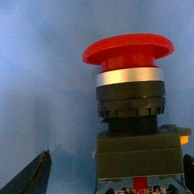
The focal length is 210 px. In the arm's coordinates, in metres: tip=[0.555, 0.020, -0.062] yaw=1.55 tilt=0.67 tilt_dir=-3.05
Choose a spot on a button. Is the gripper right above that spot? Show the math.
Button: pixel (130, 57)
Going straight down, the gripper lands at: (111, 152)
Gap right in the picture ≈ 0.006 m
Gap up in the picture ≈ 0.037 m
Picture right, in the arm's axes = (cos(yaw), sin(yaw)) = (cos(1.55), sin(1.55)) = (0.021, 1.000)
Picture up, in the arm's axes = (-sin(yaw), cos(yaw)) = (-1.000, 0.021)
Move = gap right × picture right + gap up × picture up = 0.006 × (0.021, 1.000) + 0.037 × (-1.000, 0.021) = (-0.037, 0.007) m
Target = tip + move = (0.555, 0.020) + (-0.037, 0.007) = (0.518, 0.027) m
Distance to move = √((-0.037)² + 0.007²) = 0.038 m
Lined up (within 0.02 m)? 0.038 ≥ 0.02, so no
